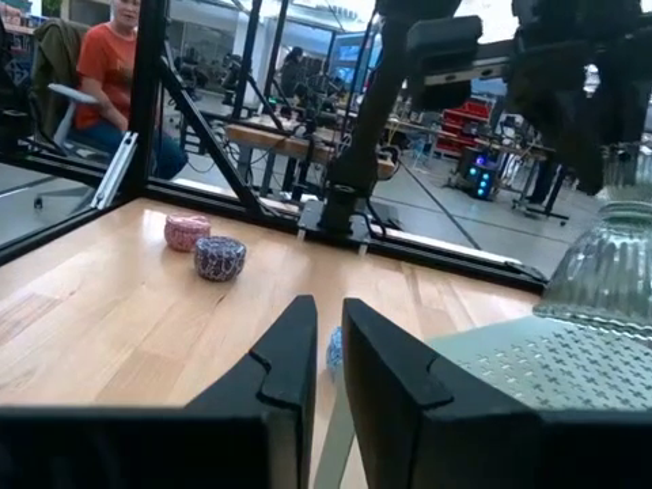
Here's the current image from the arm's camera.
[INFO] depth to the spot at (190, 21): 3.391 m
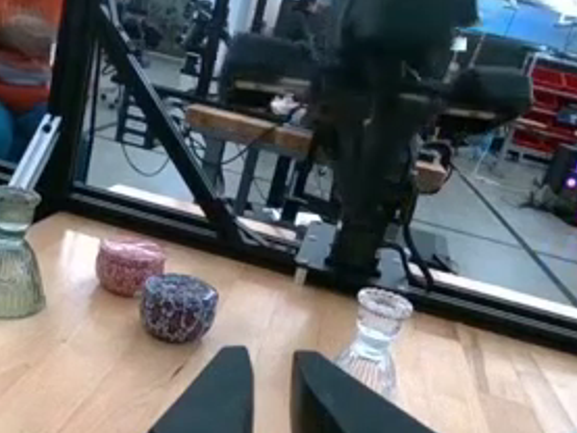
[INFO] depth to the spot at (111, 390): 0.436 m
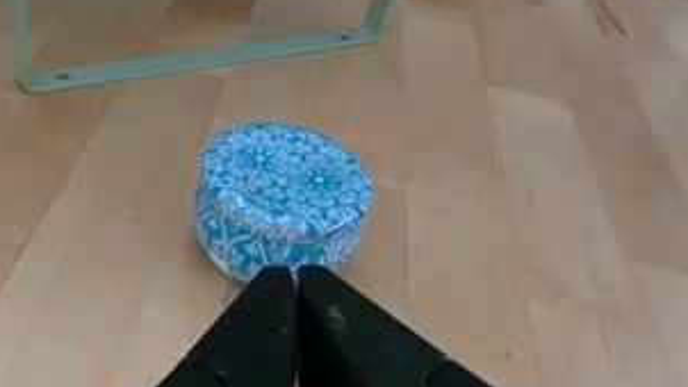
[INFO] depth to the spot at (686, 149): 0.435 m
